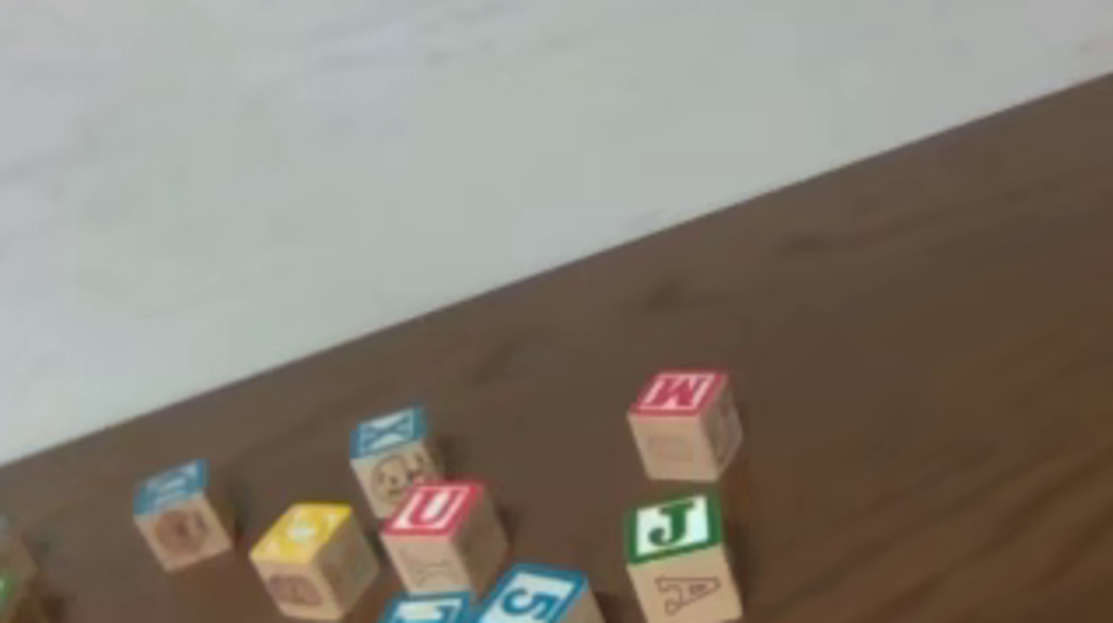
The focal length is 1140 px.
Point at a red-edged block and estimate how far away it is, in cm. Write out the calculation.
Pixel: (446, 530)
Edge pixels: (383, 539), (502, 539)
Size in the image = 502 - 383 = 119 px
Real size ≈ 4.2 cm
Depth = focal length × real size / size in the image = 1140 × 4.2 / 119 = 40.2 cm
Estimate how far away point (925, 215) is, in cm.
55.7
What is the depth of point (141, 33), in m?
0.542
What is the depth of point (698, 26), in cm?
59.1
